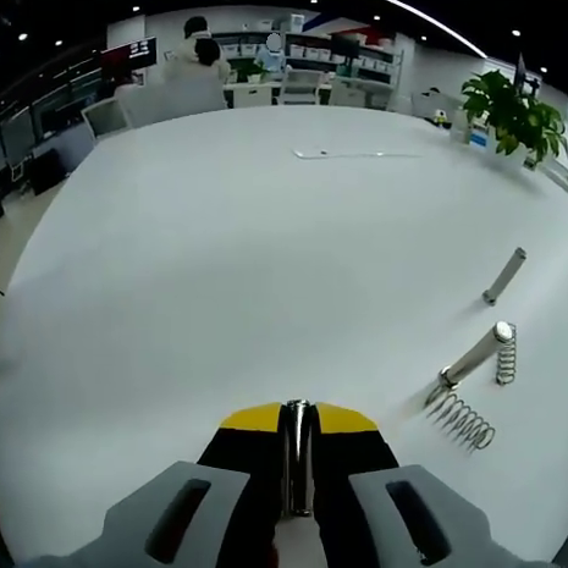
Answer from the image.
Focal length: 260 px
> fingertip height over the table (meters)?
0.016 m
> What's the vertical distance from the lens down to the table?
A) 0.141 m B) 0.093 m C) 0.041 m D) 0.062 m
A
